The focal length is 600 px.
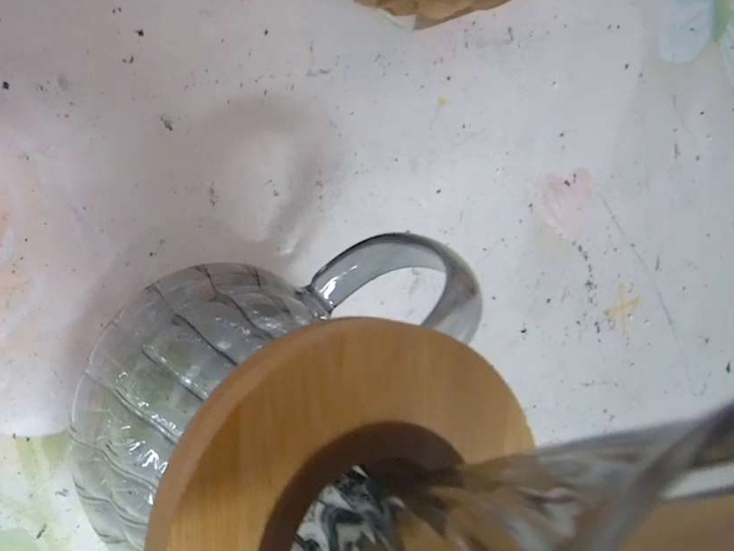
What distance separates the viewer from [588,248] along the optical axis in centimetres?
35.4

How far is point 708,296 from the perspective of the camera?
415mm

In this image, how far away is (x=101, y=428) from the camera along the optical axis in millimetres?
171

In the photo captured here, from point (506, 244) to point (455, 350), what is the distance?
179 mm

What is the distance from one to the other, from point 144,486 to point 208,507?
0.059 metres

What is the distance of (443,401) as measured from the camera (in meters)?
0.147

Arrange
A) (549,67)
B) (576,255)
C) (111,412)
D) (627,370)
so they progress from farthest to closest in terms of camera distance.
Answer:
(627,370) > (576,255) > (549,67) > (111,412)

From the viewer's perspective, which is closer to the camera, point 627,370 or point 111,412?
point 111,412

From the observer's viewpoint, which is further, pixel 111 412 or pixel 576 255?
pixel 576 255

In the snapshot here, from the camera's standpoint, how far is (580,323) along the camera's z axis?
355mm

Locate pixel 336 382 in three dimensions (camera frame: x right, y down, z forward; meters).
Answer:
(-0.007, 0.021, 0.129)

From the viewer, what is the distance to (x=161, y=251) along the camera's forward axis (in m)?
0.213

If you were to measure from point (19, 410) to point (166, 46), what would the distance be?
13.4cm

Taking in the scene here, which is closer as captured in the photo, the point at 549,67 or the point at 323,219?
the point at 323,219

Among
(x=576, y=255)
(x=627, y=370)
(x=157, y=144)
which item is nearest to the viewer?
(x=157, y=144)

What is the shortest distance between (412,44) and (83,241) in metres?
0.162

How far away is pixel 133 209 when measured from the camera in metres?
0.205

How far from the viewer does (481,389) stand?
6.04 inches

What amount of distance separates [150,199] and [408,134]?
4.72 inches

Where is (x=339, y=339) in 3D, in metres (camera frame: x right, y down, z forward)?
(-0.007, 0.012, 0.129)

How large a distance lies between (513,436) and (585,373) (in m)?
0.211

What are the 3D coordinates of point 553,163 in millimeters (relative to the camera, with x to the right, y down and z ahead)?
(80, -49, 334)

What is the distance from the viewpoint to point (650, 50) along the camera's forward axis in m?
0.369
